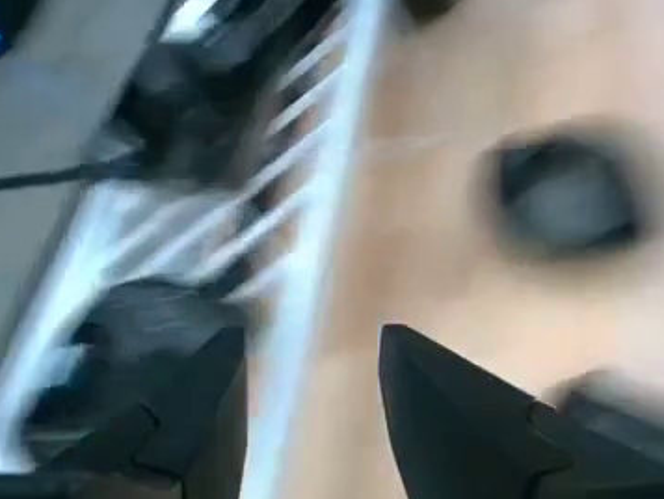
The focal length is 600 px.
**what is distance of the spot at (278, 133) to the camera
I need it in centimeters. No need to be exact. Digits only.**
27

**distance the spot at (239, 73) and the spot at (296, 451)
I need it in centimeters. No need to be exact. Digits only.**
21

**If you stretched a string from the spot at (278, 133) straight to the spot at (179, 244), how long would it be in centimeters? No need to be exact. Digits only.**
7

